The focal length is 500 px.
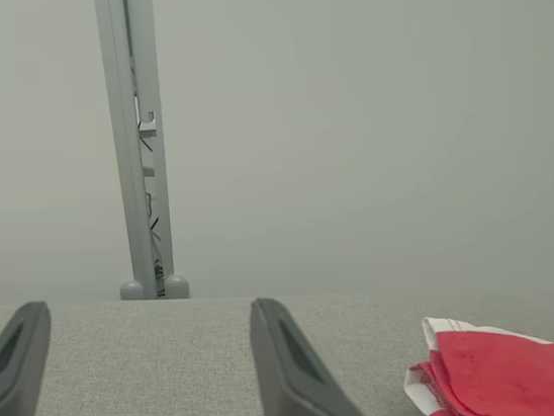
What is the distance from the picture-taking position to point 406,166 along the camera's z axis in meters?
0.781

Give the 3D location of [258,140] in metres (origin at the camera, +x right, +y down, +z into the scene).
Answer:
(-0.031, -0.097, 0.745)

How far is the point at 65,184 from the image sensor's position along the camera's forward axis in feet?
2.351

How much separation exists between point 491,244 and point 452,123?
19.7 centimetres

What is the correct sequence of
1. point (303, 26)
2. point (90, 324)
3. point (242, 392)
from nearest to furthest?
1. point (242, 392)
2. point (90, 324)
3. point (303, 26)

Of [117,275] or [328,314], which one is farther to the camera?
[117,275]

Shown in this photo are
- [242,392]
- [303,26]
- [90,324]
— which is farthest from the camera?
[303,26]

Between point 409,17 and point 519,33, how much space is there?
0.447 ft

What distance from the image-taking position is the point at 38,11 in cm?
64.6

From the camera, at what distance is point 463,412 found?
278 mm

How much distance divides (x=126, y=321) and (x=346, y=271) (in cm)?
45.5

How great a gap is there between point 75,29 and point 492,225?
0.655 meters

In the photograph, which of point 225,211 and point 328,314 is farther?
point 225,211

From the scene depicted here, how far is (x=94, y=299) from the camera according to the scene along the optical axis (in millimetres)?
777

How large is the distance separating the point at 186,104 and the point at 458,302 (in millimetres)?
431

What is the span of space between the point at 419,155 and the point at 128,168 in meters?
0.410

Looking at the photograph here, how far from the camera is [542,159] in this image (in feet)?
2.614

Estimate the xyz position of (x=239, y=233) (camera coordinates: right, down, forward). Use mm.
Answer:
(-60, 37, 786)

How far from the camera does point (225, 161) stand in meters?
0.748

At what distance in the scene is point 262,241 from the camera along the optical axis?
795 mm

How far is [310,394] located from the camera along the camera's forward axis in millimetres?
83

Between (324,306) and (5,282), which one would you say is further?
(5,282)

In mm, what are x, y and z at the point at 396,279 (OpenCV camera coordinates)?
(178, 112, 837)
